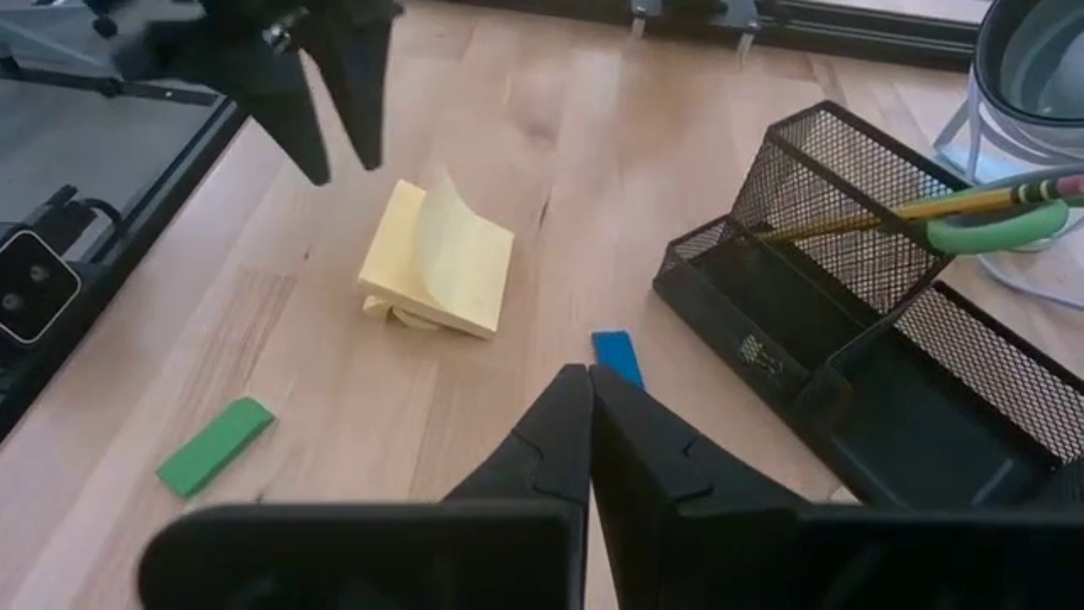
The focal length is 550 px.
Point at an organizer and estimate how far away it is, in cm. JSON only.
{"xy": [923, 399], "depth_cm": 30.8}
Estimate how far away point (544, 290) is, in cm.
33.6
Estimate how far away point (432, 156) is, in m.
0.41
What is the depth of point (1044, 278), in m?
0.38
